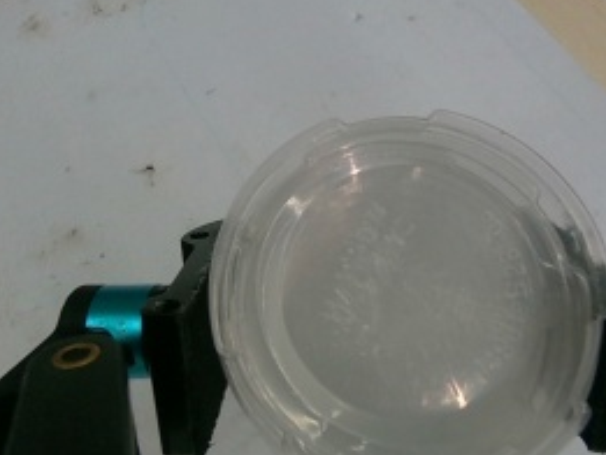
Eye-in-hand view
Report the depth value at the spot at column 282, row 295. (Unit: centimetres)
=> 8.1 centimetres
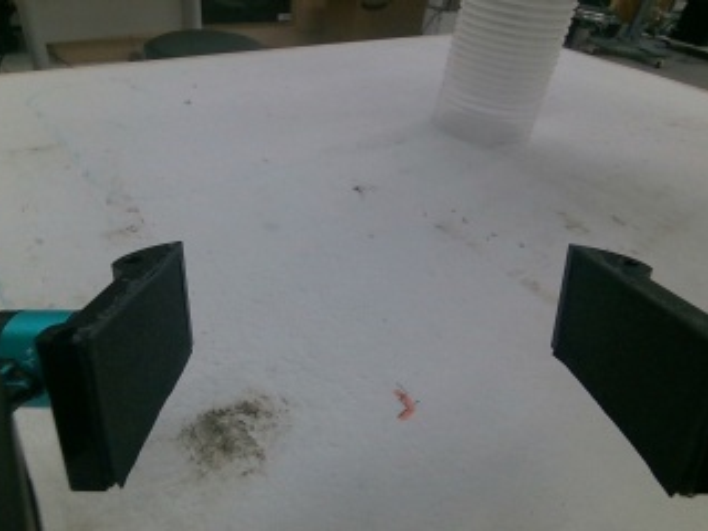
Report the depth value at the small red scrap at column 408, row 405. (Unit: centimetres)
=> 15.6 centimetres
